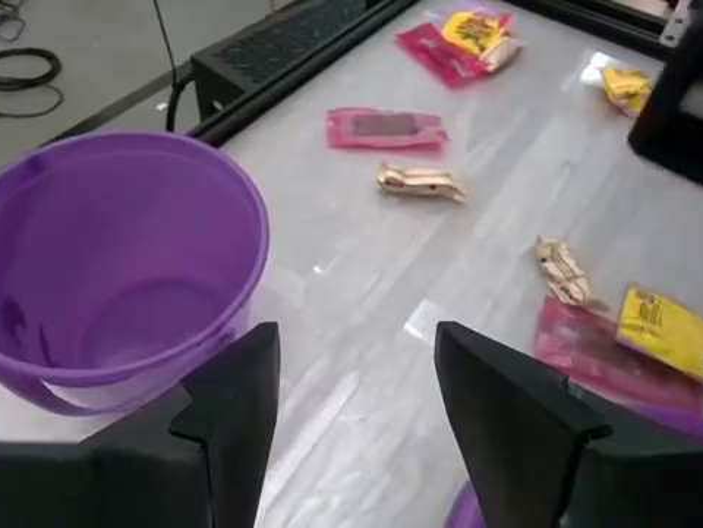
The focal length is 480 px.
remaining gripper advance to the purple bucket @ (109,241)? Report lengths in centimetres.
About 18.7 cm.
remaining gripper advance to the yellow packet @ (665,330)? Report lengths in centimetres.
About 20.1 cm.
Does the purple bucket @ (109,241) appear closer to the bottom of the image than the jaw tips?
No.
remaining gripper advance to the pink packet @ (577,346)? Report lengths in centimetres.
About 19.6 cm.
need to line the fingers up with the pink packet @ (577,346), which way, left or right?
Right.
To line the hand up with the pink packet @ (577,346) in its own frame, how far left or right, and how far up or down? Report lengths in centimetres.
Right by 17.2 cm; down by 10.8 cm.
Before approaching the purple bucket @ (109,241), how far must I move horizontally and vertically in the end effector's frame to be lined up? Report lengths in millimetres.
Left by 140 mm; down by 29 mm.
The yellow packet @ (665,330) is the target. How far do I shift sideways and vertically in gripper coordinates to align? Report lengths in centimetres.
Right by 23.6 cm; down by 9.9 cm.
